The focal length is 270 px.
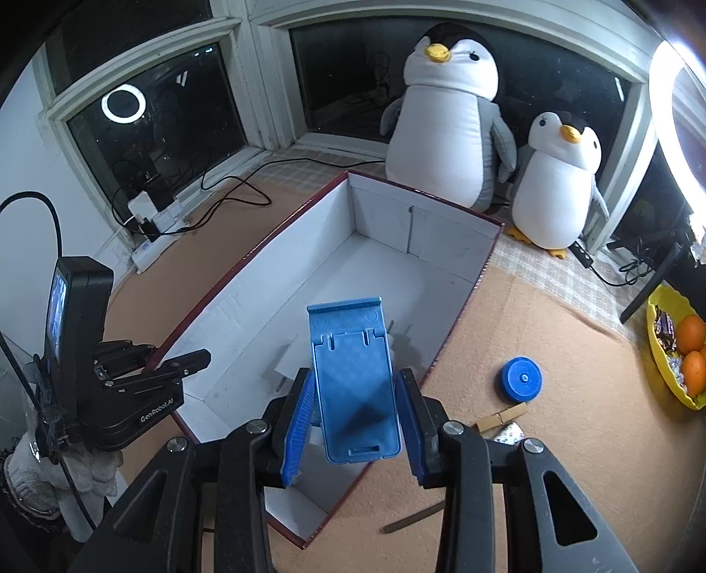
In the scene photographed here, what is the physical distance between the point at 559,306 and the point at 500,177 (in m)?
0.201

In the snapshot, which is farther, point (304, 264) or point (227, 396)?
point (304, 264)

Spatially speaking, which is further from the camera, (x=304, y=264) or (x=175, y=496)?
(x=304, y=264)

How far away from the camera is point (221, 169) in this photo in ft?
1.714

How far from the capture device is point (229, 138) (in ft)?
1.694

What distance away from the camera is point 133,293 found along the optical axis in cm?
36.8

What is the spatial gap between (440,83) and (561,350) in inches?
14.37

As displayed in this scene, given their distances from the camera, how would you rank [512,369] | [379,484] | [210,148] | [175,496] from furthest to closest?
[210,148]
[512,369]
[379,484]
[175,496]

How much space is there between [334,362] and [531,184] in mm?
355

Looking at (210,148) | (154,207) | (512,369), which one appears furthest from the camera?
(210,148)

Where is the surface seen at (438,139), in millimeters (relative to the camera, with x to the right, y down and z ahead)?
(111, -220, 299)

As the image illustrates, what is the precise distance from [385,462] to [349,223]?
0.293 metres

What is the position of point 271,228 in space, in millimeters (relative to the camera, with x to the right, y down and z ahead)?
(-132, -122, 406)

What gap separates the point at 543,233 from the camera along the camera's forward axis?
31.3 centimetres

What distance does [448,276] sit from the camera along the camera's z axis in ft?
1.073

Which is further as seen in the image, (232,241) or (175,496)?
(232,241)

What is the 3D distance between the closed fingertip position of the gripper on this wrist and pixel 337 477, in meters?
0.151

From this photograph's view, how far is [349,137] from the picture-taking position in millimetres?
528

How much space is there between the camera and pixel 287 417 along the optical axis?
0.084m

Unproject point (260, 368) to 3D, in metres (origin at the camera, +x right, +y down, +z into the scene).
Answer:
(-0.103, 0.068, 0.281)

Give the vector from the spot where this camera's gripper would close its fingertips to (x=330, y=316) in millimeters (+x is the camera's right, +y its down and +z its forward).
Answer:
(-13, -31, 1)

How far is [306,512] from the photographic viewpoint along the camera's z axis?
165mm

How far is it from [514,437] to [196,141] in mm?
749

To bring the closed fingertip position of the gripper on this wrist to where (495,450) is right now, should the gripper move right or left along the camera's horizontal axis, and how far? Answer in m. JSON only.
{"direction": "right", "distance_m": 0.044}

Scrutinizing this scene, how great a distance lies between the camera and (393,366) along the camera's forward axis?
10.71 inches

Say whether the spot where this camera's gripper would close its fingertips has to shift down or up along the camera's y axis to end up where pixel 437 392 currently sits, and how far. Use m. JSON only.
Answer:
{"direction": "down", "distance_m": 0.050}

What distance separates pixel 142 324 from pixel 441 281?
44.3 centimetres
